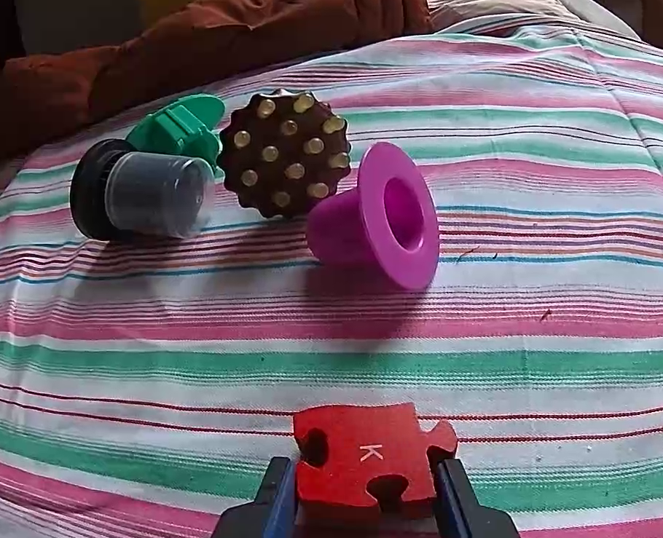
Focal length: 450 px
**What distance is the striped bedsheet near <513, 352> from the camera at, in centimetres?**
14.4 cm.

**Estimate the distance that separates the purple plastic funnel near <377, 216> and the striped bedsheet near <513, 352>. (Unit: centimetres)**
6.6 cm.

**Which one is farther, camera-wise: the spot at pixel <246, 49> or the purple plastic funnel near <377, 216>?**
The spot at pixel <246, 49>.

